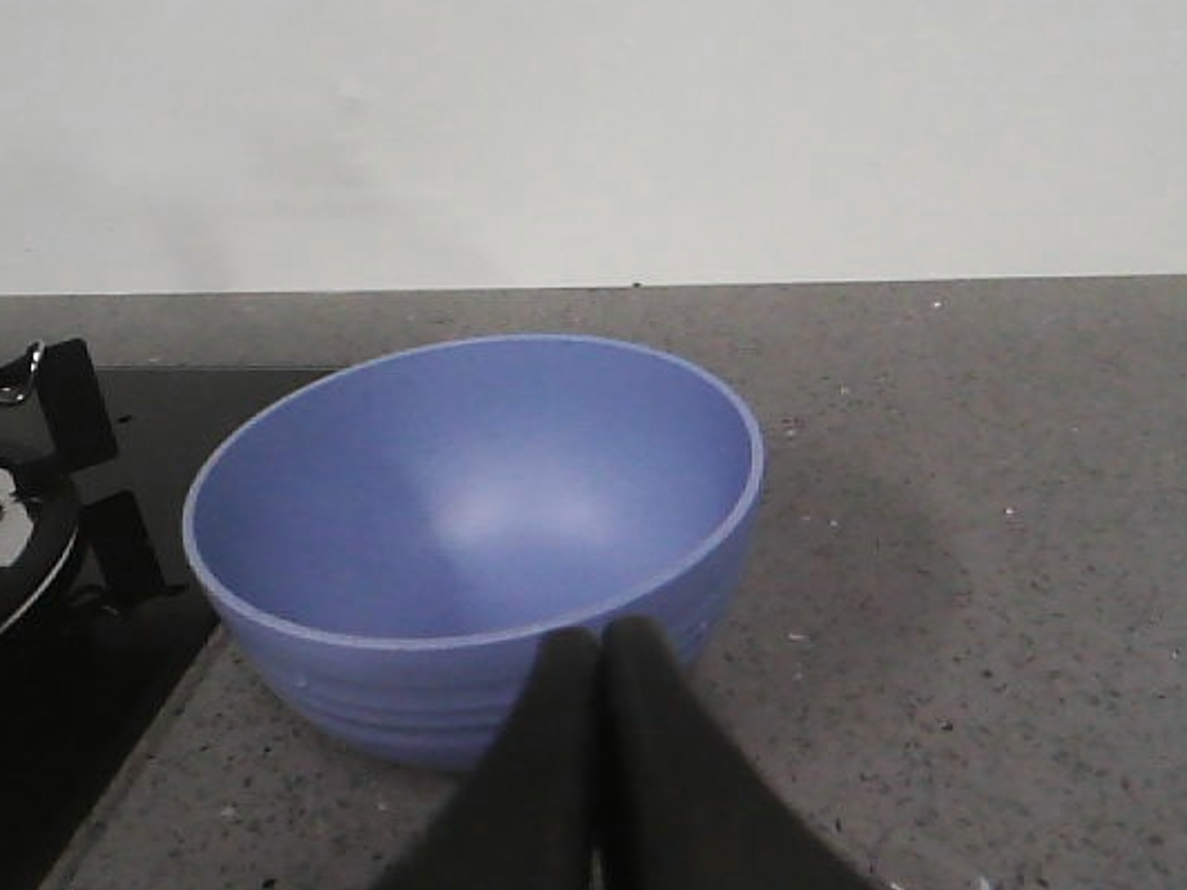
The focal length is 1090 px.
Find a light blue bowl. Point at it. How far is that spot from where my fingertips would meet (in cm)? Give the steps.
Where the fingertips would meet: at (610, 704), depth: about 11.7 cm
Light blue bowl: at (445, 502), depth: about 35.3 cm
Ahead = object depth - fingertip depth = 35.3 - 11.7 = 23.6 cm
Right of the fingertips: about -5.2 cm
Down from the fingertips: about -0.1 cm
Distance = sqrt(ahead^2 + right^2 + down^2) = sqrt(23.6^2 + (-5.2)^2 + (-0.1)^2) = 24.2 cm
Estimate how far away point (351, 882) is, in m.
0.264
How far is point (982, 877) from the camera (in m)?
0.251
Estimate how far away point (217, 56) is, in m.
0.550
